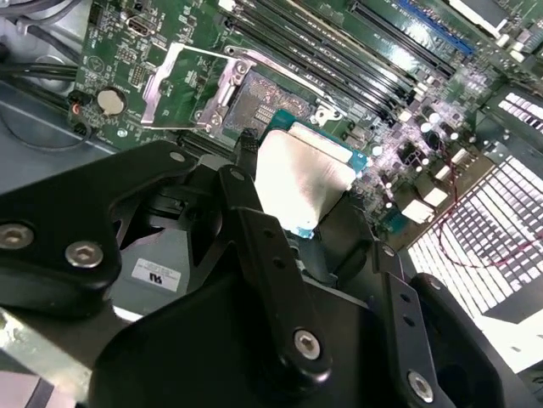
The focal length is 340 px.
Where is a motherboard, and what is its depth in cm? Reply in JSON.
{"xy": [394, 76], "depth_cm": 24.8}
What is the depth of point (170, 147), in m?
0.106
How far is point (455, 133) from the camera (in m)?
0.264
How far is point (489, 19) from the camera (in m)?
0.168
